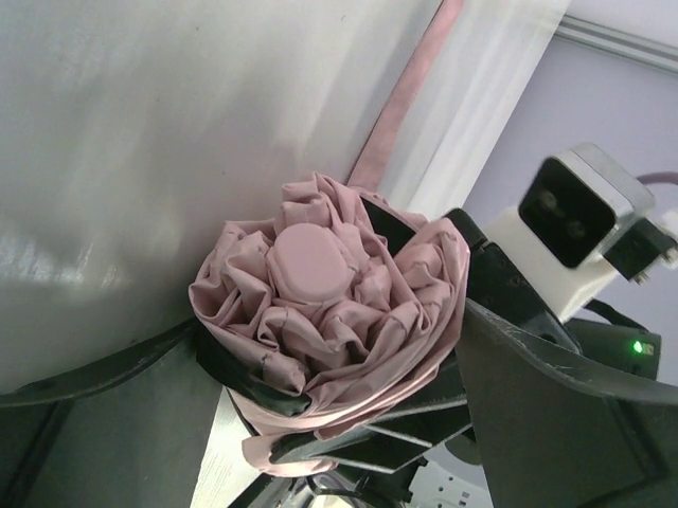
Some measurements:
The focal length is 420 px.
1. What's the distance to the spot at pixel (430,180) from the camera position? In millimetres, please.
The depth of the spot at pixel (430,180) is 381 millimetres.
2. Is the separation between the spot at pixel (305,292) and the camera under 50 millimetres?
no
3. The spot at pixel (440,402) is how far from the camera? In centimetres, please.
The depth of the spot at pixel (440,402) is 14.7 centimetres.
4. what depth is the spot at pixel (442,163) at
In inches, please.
From where the picture was taken, the spot at pixel (442,163) is about 15.2 inches away.
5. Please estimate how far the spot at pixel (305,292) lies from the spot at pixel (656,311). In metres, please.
Going straight from the spot at pixel (305,292) to the spot at pixel (656,311) covers 0.830 metres.
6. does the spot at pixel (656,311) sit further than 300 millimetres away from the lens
yes
